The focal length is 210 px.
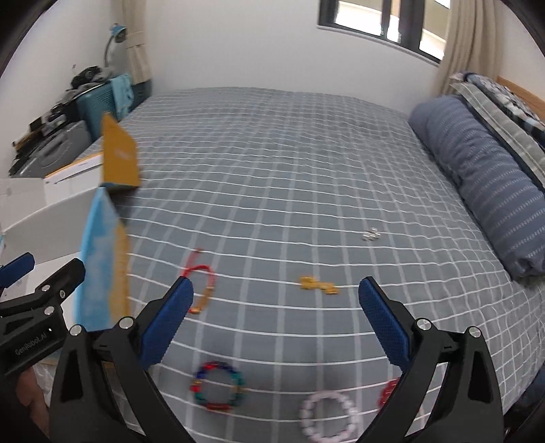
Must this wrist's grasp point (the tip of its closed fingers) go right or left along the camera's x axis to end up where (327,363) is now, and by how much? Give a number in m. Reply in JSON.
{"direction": "right", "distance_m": 0.058}

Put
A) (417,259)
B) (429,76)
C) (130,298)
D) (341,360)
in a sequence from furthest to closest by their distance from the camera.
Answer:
1. (429,76)
2. (417,259)
3. (130,298)
4. (341,360)

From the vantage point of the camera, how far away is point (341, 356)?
214mm

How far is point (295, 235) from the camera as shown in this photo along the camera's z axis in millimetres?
351

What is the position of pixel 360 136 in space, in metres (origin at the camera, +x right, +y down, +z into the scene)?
(0.315, -0.331, 0.720)

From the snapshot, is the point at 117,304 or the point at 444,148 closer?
the point at 117,304

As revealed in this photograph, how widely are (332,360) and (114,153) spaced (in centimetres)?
46.3

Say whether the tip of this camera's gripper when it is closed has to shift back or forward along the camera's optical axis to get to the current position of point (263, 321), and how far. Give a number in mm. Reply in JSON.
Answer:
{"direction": "forward", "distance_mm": 114}

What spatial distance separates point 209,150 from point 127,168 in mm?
271

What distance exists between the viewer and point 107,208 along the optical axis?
0.235 meters

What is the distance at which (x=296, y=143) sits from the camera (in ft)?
2.035

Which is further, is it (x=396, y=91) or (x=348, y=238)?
(x=396, y=91)

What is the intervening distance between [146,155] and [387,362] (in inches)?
30.10

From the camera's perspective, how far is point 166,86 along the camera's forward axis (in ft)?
3.100

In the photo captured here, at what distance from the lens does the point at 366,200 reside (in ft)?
1.452

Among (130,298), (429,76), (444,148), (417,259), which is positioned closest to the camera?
(130,298)

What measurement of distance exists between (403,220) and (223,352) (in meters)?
0.418

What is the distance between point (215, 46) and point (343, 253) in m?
1.169

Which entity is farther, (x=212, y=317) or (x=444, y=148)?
(x=444, y=148)

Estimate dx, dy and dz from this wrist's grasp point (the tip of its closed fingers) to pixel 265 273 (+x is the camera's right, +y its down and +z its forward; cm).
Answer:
(-2.0, 3.6, 16.3)

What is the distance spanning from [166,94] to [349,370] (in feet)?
4.477

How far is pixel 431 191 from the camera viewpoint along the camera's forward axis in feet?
1.668

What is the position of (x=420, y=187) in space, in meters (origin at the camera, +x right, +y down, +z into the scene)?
(0.424, -0.104, 0.517)

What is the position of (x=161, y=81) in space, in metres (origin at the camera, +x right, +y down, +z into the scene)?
(-0.716, -0.856, 0.921)

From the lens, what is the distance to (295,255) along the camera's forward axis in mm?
321

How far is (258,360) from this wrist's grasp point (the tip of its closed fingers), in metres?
0.152

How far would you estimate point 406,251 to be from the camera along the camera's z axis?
334 millimetres
